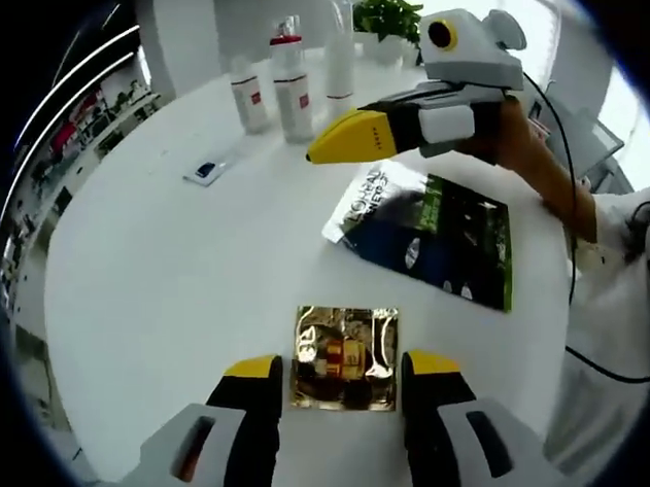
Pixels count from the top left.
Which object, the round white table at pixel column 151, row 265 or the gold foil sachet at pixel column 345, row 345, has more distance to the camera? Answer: the round white table
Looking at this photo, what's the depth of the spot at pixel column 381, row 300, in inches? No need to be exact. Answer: 5 in
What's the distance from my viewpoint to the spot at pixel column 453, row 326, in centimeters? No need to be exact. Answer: 12 cm
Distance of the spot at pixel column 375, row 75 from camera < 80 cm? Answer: yep
